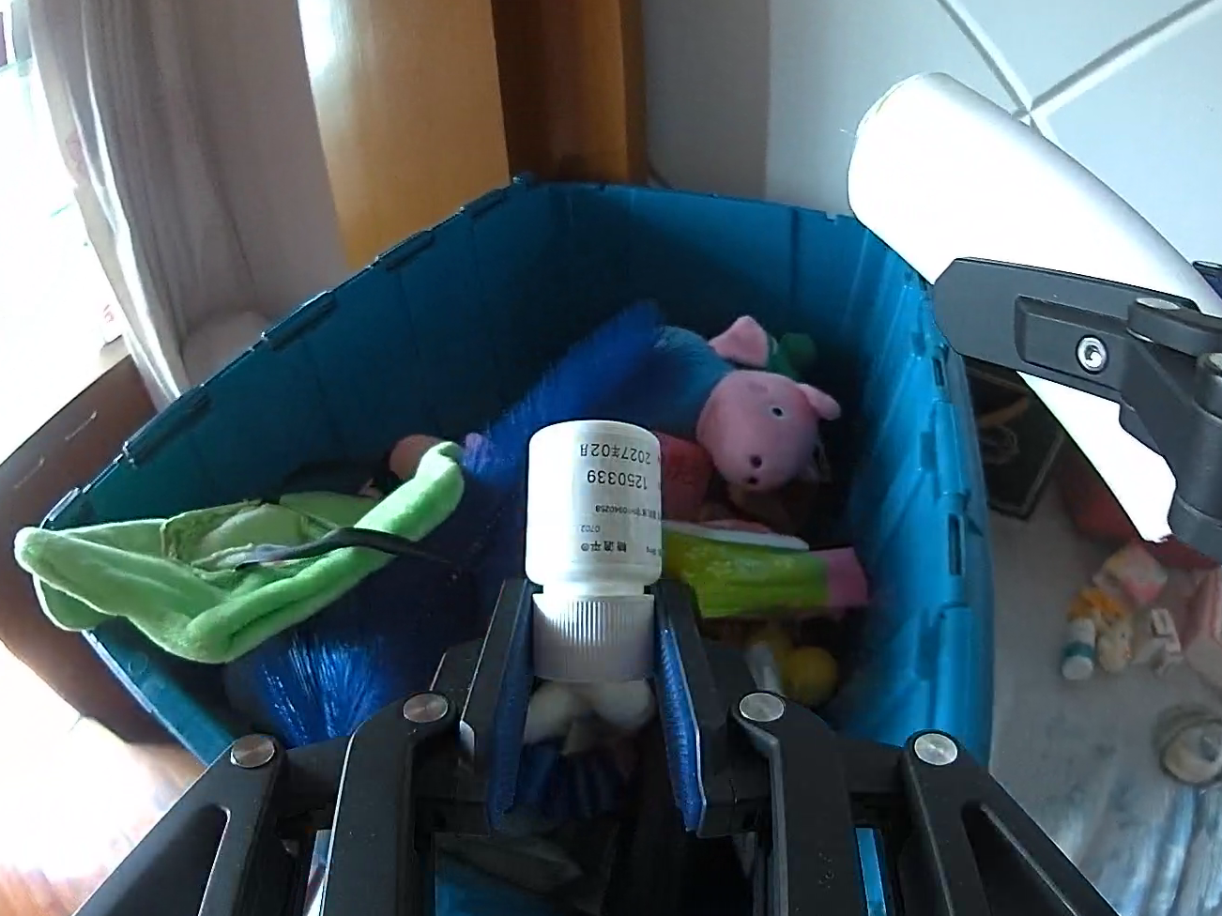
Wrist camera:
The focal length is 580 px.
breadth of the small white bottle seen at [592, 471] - 2.6 cm
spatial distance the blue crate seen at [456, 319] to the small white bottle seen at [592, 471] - 39.3 cm
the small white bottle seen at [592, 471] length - 5.0 cm
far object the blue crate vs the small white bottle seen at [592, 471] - the blue crate
